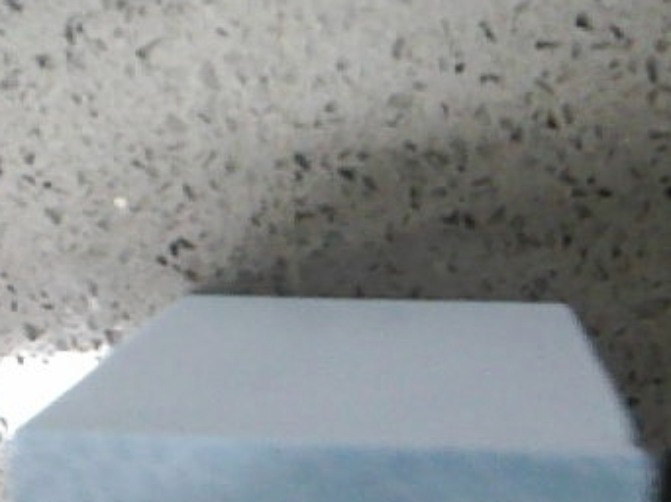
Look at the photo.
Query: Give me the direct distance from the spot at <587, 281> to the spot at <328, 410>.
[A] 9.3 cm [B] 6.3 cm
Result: B
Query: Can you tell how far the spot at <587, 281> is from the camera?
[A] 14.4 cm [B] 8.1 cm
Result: A
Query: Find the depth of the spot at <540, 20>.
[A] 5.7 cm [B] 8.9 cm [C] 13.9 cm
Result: C
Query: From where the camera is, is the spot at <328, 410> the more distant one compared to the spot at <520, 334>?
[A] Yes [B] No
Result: B
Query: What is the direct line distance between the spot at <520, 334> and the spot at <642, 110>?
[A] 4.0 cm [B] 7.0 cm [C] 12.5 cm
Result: A
